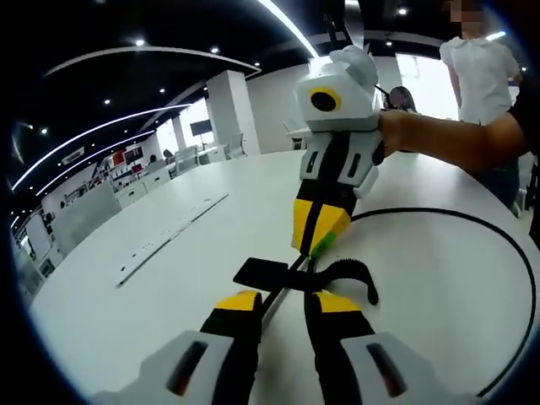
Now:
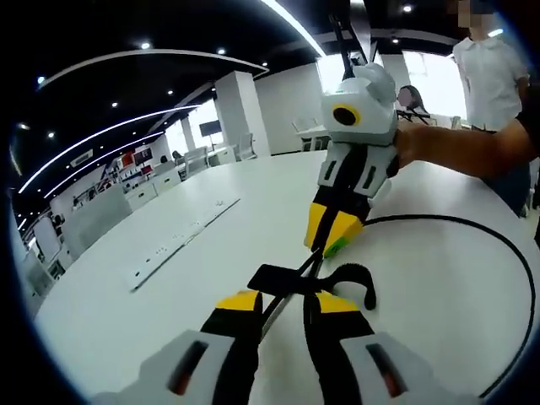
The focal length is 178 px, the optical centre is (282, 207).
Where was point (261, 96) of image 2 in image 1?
[253, 96]
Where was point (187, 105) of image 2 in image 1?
[179, 104]
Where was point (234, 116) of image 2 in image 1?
[225, 116]
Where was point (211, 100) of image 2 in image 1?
[202, 99]
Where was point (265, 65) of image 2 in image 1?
[257, 65]
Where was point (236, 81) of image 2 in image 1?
[228, 81]
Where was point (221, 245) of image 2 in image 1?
[208, 240]
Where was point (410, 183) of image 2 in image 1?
[400, 177]
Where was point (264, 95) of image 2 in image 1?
[256, 95]
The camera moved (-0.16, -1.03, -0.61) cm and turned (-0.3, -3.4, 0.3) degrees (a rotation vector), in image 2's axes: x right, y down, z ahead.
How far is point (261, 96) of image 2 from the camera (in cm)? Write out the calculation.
Same point in image 1: (253, 96)
Lens distortion: too large to triangulate
Estimated depth ≈ 454.7 cm
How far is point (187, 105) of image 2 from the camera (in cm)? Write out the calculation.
Same point in image 1: (179, 104)
Lens distortion: too large to triangulate
Estimated depth ≈ 467.4 cm
